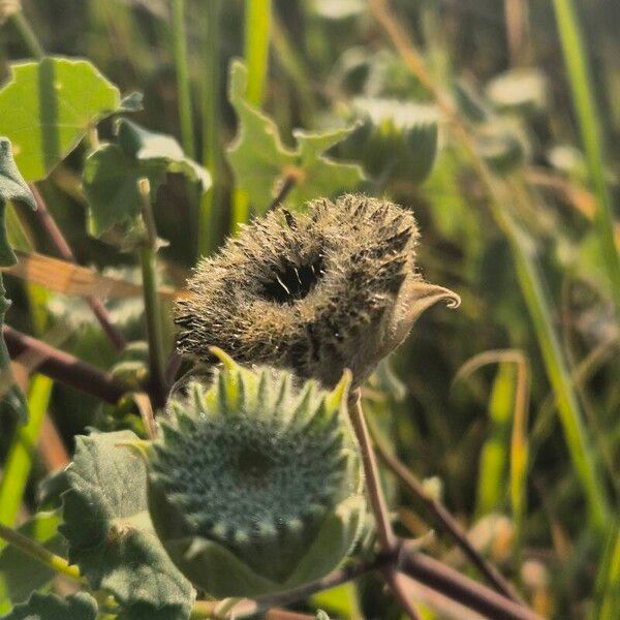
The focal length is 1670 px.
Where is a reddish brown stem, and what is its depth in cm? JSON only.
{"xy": [377, 500], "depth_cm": 14.6}
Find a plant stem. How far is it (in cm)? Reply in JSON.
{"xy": [151, 299], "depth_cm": 15.0}
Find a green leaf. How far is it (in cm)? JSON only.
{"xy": [280, 160], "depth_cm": 16.7}
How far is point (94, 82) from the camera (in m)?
0.152
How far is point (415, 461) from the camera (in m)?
0.216
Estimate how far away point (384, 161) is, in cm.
17.3
